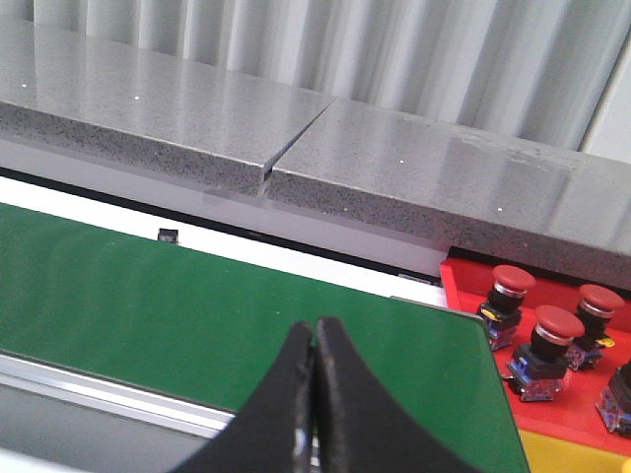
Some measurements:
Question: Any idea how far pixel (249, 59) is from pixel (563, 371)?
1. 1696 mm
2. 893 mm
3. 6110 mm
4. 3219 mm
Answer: 2

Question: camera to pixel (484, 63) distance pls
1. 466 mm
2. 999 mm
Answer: 2

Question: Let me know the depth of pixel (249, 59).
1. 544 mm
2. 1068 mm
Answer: 2

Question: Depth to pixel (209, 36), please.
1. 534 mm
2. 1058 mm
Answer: 2

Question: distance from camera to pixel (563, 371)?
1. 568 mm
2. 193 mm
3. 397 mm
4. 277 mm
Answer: 3

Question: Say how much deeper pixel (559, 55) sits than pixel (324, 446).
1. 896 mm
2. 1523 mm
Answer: 1

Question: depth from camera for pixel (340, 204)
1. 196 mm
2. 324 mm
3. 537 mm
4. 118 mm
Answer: 3

